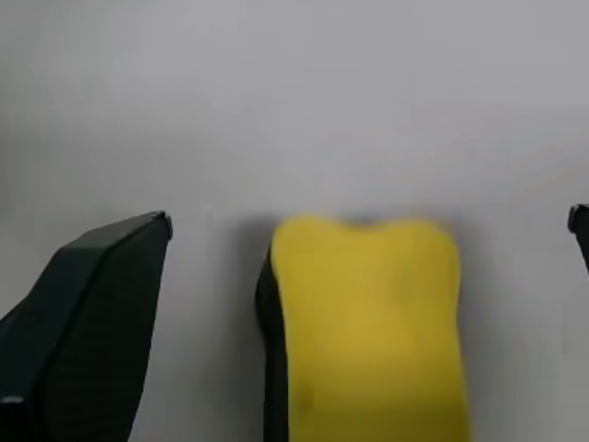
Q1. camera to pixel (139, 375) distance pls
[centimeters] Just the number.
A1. 8.8

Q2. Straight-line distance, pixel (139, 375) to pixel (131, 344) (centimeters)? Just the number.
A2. 0.7

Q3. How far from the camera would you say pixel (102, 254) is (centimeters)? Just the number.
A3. 7.6

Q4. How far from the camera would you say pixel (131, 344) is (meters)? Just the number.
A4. 0.084

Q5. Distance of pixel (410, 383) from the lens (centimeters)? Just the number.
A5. 10.4

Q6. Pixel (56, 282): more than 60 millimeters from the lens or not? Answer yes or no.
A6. Yes.

